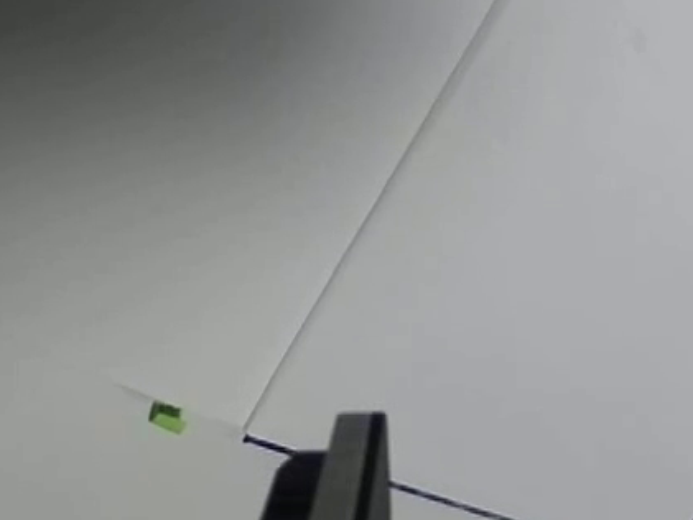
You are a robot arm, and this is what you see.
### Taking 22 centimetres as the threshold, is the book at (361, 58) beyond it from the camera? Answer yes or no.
yes

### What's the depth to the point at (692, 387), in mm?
I'd estimate 445 millimetres.

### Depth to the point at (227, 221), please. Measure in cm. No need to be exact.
Close to 41 centimetres.

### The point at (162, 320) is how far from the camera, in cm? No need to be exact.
About 44 centimetres from the camera.

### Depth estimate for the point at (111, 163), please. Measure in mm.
The depth is 406 millimetres.

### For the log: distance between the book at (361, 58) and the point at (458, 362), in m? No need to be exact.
It's about 0.13 metres.

